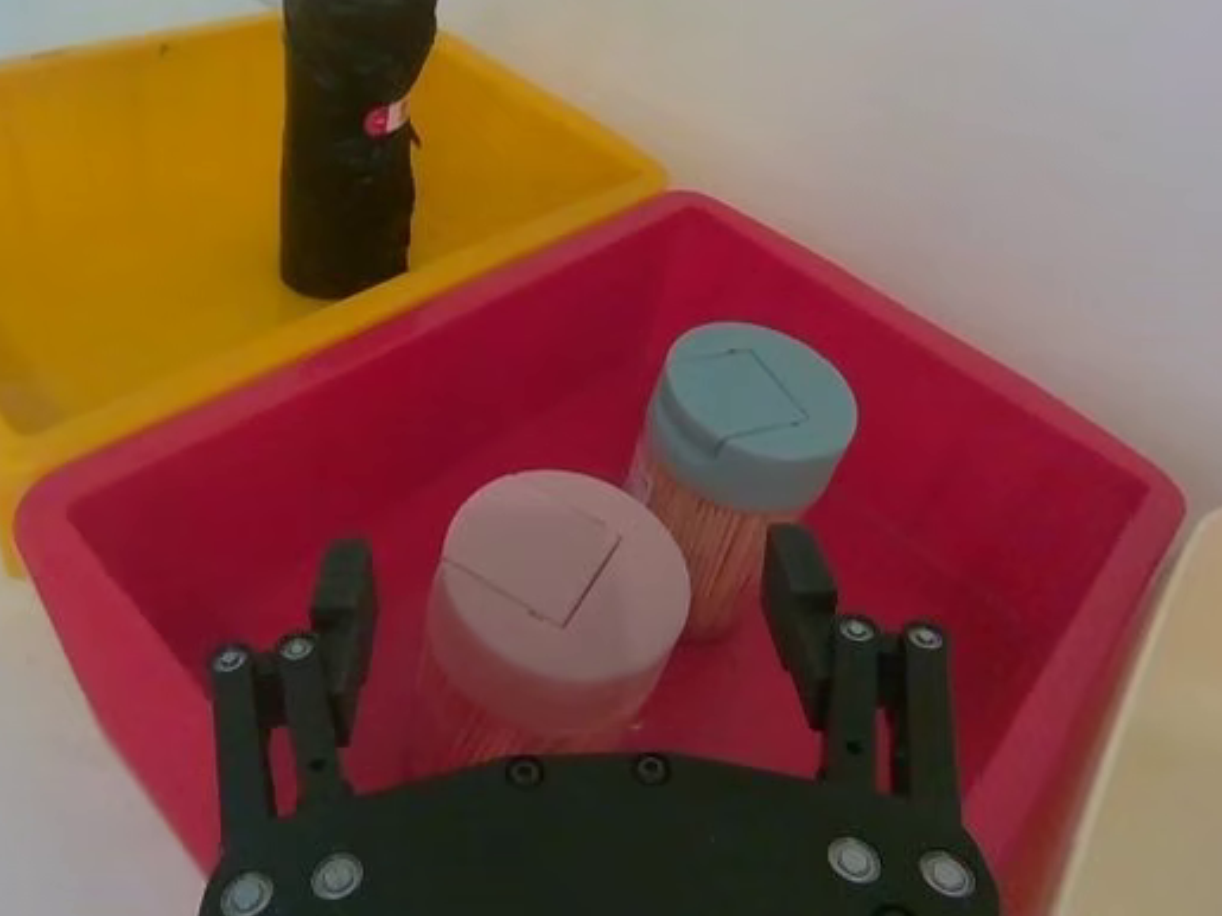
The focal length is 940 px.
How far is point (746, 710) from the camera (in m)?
0.256
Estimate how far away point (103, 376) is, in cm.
30.9
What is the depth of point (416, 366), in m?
0.256
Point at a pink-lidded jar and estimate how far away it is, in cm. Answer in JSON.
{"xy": [554, 589], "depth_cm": 17.7}
